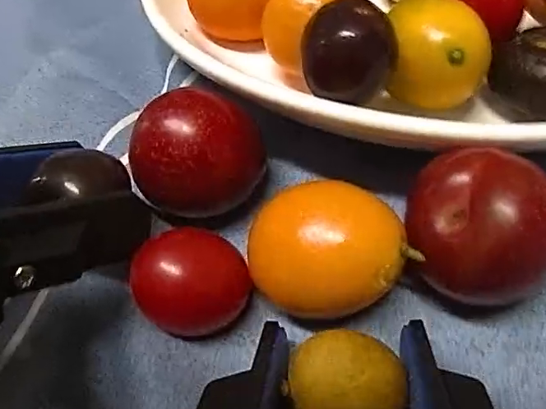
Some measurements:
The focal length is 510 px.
Compared with the spot now at the image centre, does the small red tomato at <191, 282> slip out of the picture later or earlier when the camera turns left? Answer: later
If you covered the left half of this photo with your hand, would most of the small red tomato at <191, 282> still be visible? Answer: no
